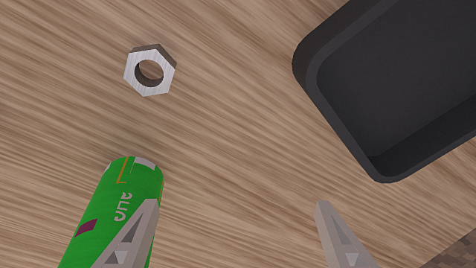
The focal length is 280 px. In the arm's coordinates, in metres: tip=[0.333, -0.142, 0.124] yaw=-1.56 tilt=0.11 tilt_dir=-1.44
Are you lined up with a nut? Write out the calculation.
Nut: at (145, 82)
Where the gripper would land: (220, 88)
Error right in the image ≈ -0.056 m
Error up in the image ≈ 0.011 m
Image right, in the arm's axes = (cos(yaw), sin(yaw)) = (cos(-1.56), sin(-1.56)) = (0.011, -1.000)
Image up, in the arm's axes = (-sin(yaw), cos(yaw)) = (1.000, 0.011)
Move = error right × image right + error up × image up = -0.056 × (0.011, -1.000) + 0.011 × (1.000, 0.011) = (0.010, 0.056) m
Goal = tip + move = (0.333, -0.142) + (0.010, 0.056) = (0.343, -0.086) m
Length of the move = √(0.010² + 0.056²) = 0.057 m
Lined up (within 0.02 m)? 0.057 ≥ 0.02, so no
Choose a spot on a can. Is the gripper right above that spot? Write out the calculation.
Can: at (113, 208)
Where the gripper would land: (220, 88)
Error right in the image ≈ -0.078 m
Error up in the image ≈ -0.058 m
Image right, in the arm's axes = (cos(yaw), sin(yaw)) = (cos(-1.56), sin(-1.56)) = (0.011, -1.000)
Image up, in the arm's axes = (-sin(yaw), cos(yaw)) = (1.000, 0.011)
Move = error right × image right + error up × image up = -0.078 × (0.011, -1.000) + (-0.058) × (1.000, 0.011) = (-0.059, 0.077) m
Goal = tip + move = (0.333, -0.142) + (-0.059, 0.077) = (0.274, -0.065) m
Length of the move = √((-0.059)² + 0.077²) = 0.097 m
Lined up (within 0.02 m)? 0.097 ≥ 0.02, so no
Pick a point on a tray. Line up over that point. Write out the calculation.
Tray: at (394, 80)
Where the gripper would land: (220, 88)
Error right in the image ≈ 0.148 m
Error up in the image ≈ 0.002 m
Image right, in the arm's axes = (cos(yaw), sin(yaw)) = (cos(-1.56), sin(-1.56)) = (0.011, -1.000)
Image up, in the arm's axes = (-sin(yaw), cos(yaw)) = (1.000, 0.011)
Move = error right × image right + error up × image up = 0.148 × (0.011, -1.000) + 0.002 × (1.000, 0.011) = (0.004, -0.148) m
Goal = tip + move = (0.333, -0.142) + (0.004, -0.148) = (0.337, -0.290) m
Length of the move = √(0.004² + (-0.148)²) = 0.148 m
Already lined up (within 0.02 m)? 0.148 ≥ 0.02, so no
